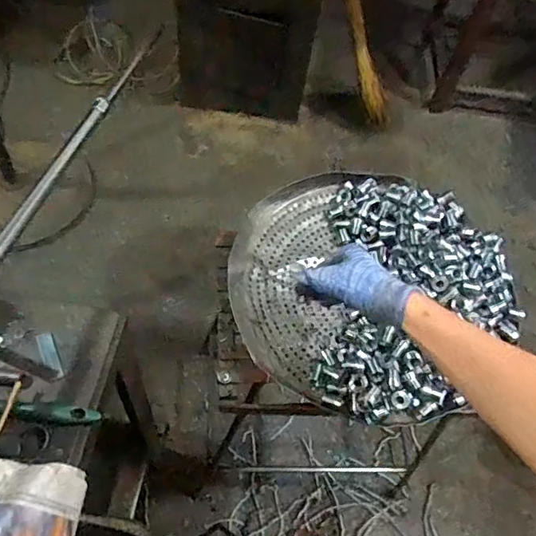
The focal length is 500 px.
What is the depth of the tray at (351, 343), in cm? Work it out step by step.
Edge pixels: (228, 298), (516, 298)
Actual size: about 39.1 cm
Size in the image = 516 - 228 = 288 px
Distance = focal length * actual size / size in the image = 500 * 39.1 / 288 = 67.9 cm
